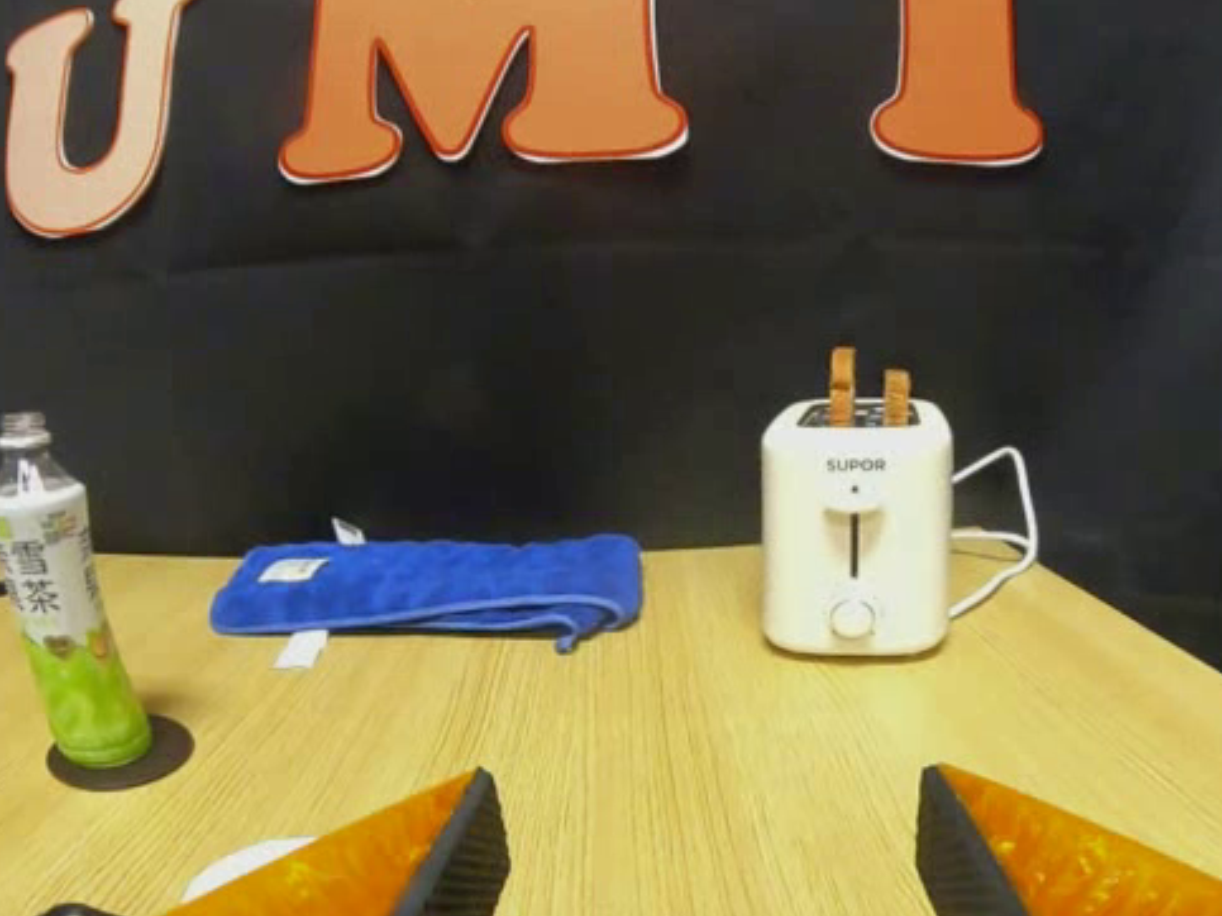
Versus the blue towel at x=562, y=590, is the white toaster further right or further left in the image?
Right.
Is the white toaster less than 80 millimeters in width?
No.
